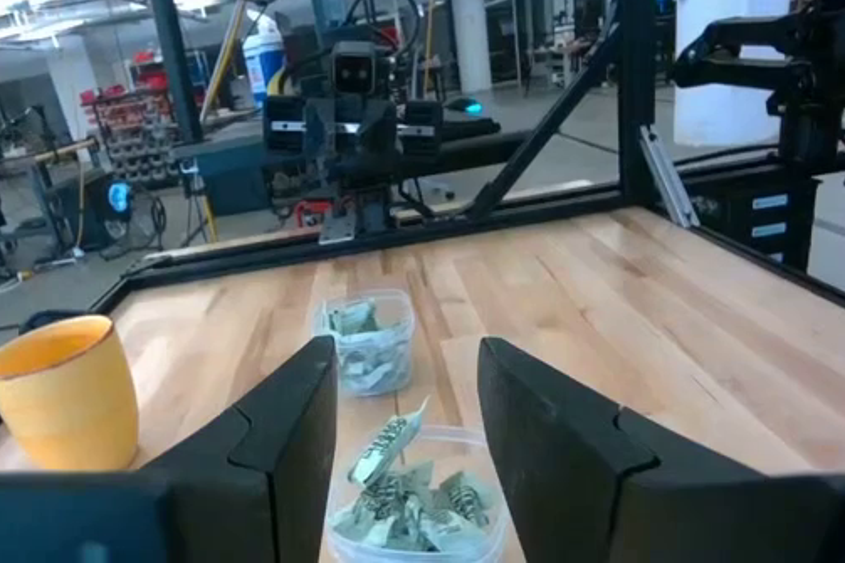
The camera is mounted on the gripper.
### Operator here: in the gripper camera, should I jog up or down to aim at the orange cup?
down

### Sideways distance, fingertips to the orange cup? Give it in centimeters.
left 17.4

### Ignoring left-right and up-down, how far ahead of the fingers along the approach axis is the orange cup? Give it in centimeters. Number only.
18.0

